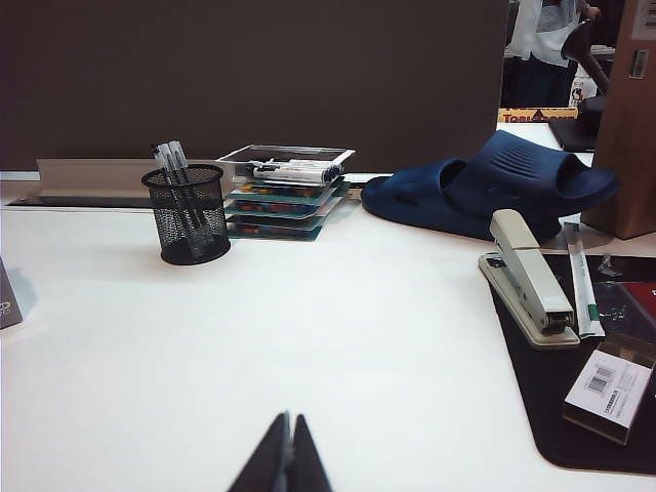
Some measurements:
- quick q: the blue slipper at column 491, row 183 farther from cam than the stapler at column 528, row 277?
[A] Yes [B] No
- A
